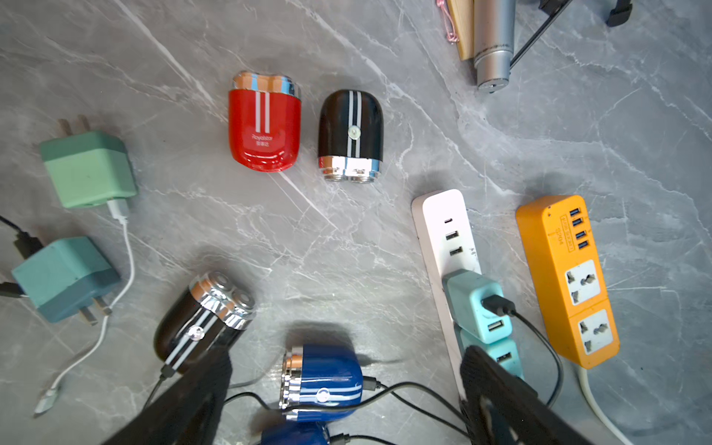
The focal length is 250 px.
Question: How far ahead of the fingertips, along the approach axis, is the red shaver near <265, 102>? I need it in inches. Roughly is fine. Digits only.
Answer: 6

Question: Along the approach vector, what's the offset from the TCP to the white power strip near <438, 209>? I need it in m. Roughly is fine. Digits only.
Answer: 0.14

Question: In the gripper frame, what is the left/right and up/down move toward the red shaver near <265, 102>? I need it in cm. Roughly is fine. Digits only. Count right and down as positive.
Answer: (-6, -8)

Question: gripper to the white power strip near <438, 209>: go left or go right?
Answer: right

